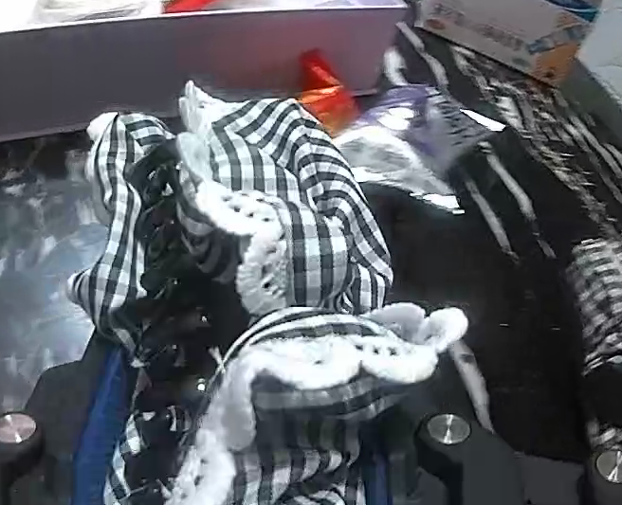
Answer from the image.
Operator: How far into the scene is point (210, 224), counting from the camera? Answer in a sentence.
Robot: Point (210, 224) lies at roughly 8.1 cm from the camera.
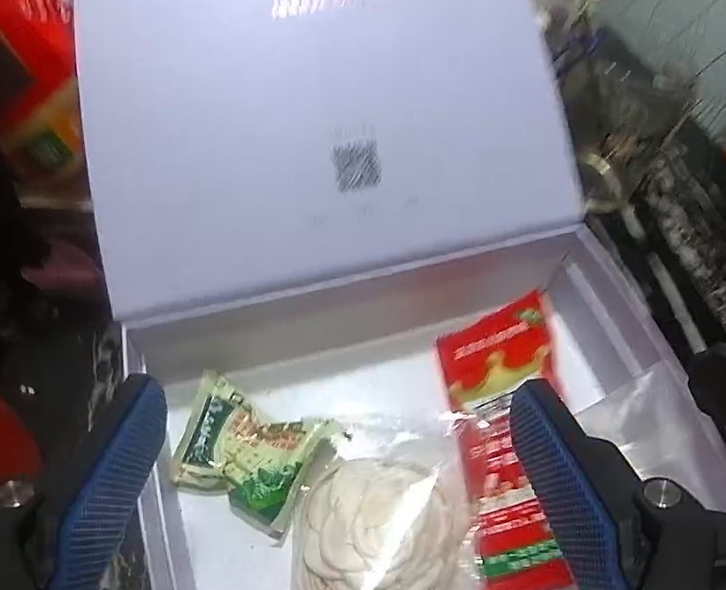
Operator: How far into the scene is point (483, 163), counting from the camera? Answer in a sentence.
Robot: Point (483, 163) lies at roughly 23.8 cm from the camera.
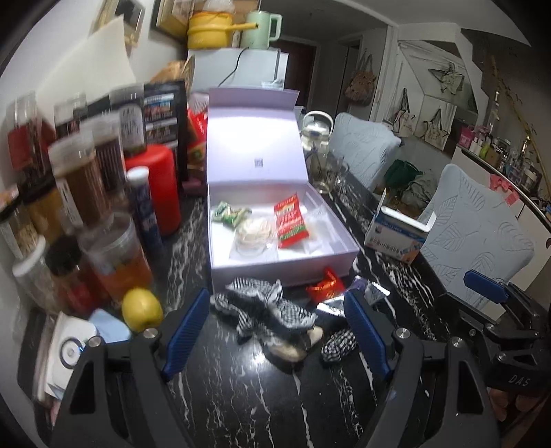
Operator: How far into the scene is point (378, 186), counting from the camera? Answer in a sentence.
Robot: Point (378, 186) lies at roughly 216.8 cm from the camera.
